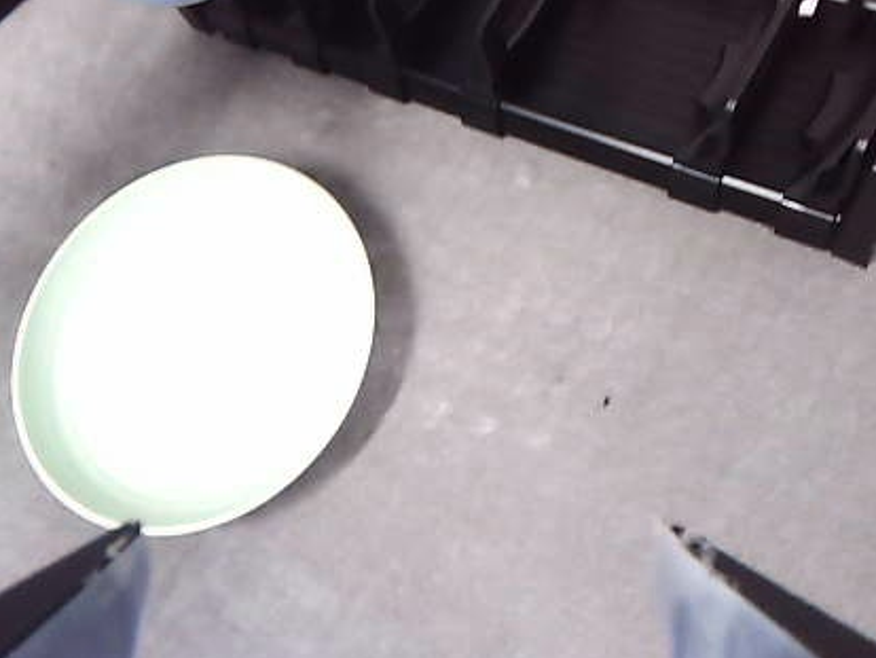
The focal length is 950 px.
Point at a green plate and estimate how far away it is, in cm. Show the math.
Pixel: (195, 341)
Endpoints: (48, 490), (337, 202)
Size in pixels = √((337 - 48)² + (490 - 202)²) = 408 px
Physical size ≈ 19.8 cm
Depth = focal length × physical size / size in pixels = 950 × 19.8 / 408 = 46.1 cm
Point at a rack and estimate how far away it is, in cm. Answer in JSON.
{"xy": [635, 39], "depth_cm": 46.9}
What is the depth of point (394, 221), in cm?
48.7
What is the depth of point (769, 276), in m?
0.419
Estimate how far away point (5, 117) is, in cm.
59.4
